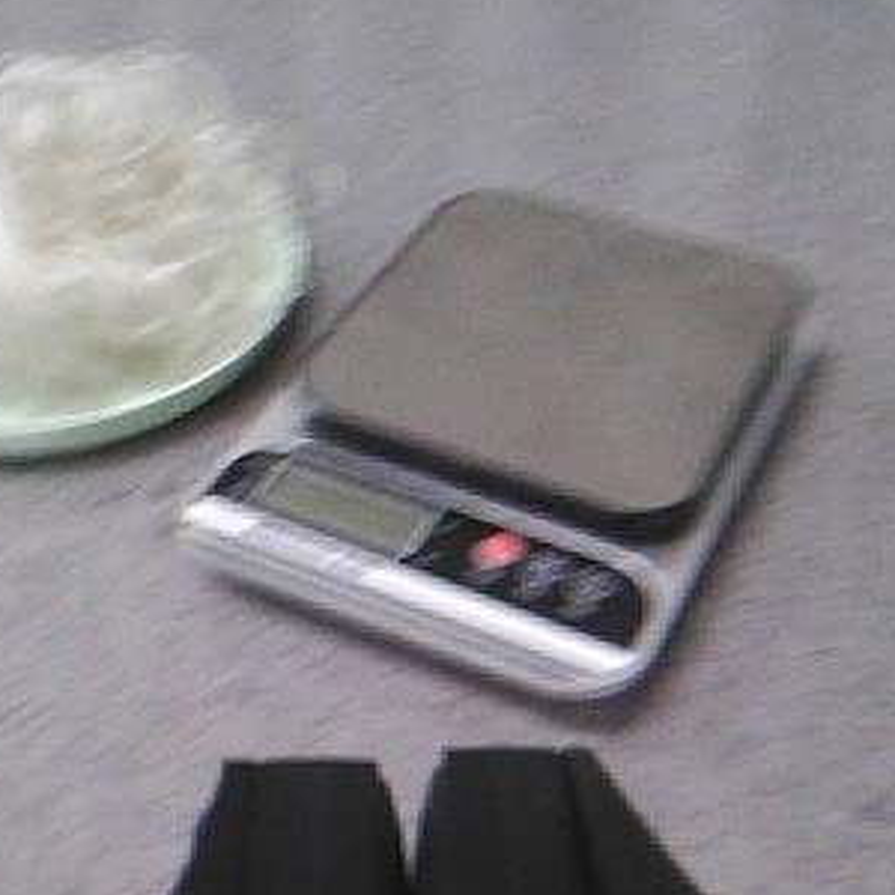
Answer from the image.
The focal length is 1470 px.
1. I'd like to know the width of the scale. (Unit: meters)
About 0.14 m, judging by the image.
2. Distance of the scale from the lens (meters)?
0.44 m.
